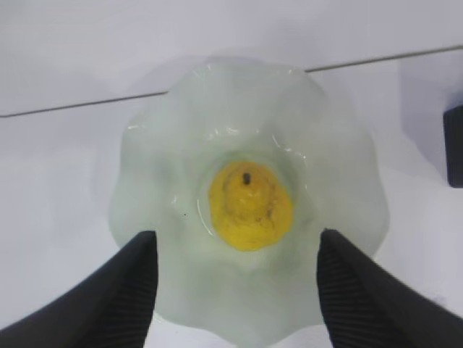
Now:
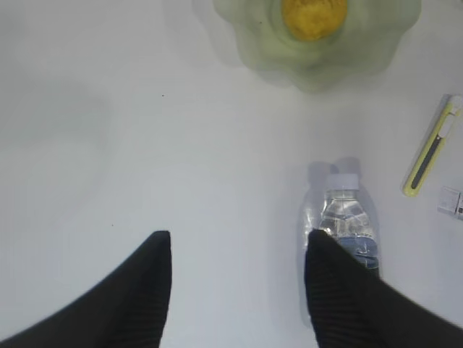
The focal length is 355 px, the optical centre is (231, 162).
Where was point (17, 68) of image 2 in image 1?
out of view
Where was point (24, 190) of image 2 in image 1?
out of view
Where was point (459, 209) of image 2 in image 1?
out of view
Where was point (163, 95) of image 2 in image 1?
hidden
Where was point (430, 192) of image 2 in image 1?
out of view
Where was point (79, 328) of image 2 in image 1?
on the gripper
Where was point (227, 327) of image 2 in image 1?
out of view
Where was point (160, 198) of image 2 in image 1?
out of view
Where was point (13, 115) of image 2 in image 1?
out of view
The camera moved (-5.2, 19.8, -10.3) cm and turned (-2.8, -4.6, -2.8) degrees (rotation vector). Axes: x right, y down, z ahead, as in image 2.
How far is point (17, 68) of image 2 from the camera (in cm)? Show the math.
Same point in image 1: out of view, so can't triangulate
Depth by eye ~ 43.6 cm
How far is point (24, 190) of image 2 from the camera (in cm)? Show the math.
Same point in image 1: out of view, so can't triangulate
Depth by eye ~ 42.1 cm
